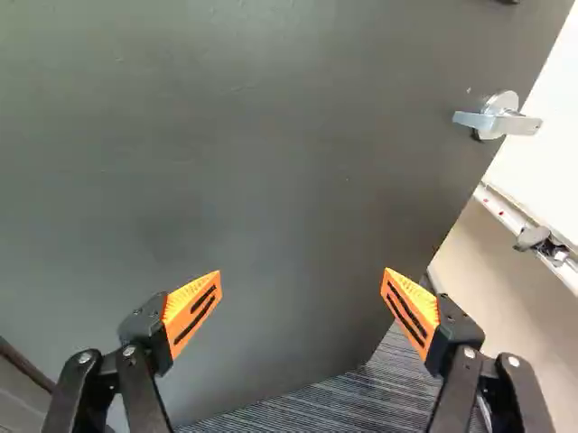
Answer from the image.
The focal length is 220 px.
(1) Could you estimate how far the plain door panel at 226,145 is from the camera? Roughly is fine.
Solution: 28 cm.
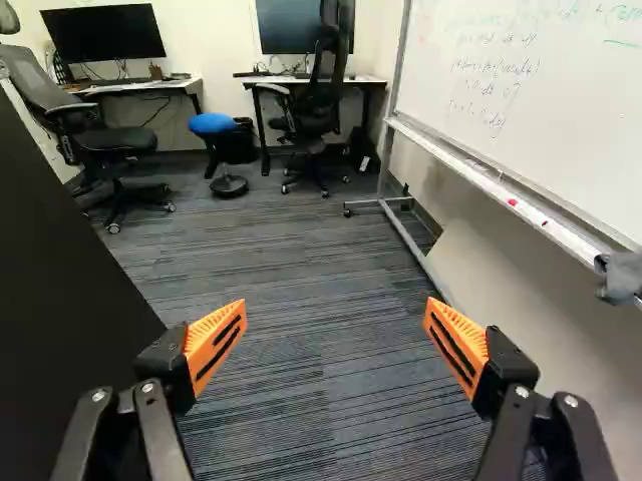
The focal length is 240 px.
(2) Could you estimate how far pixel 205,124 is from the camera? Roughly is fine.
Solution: 165 cm.
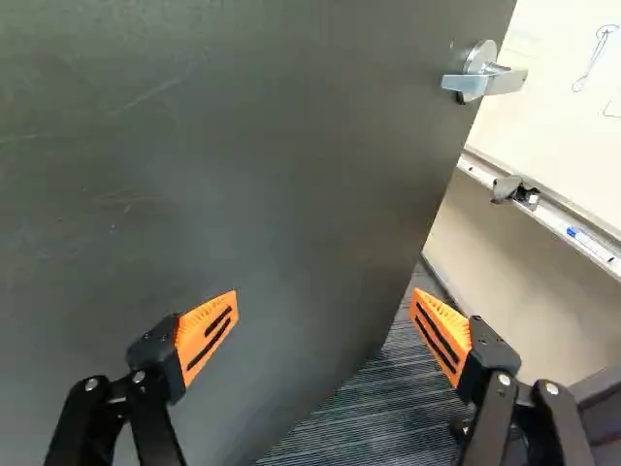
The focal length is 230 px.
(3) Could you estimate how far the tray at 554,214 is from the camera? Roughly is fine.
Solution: 65 cm.
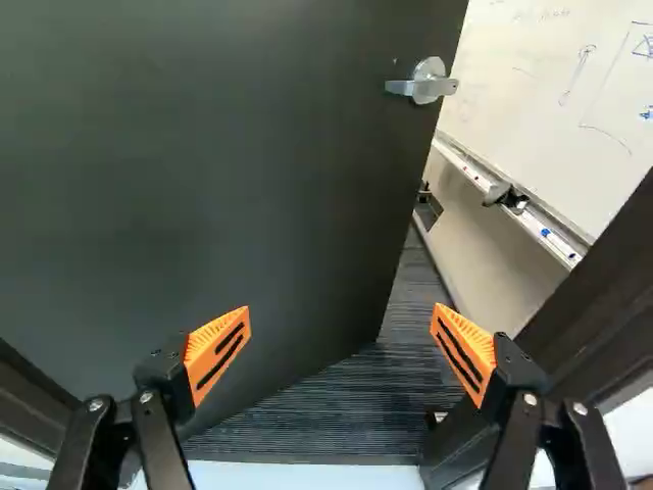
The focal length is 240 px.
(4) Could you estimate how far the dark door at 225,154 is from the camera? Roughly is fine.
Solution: 41 cm.
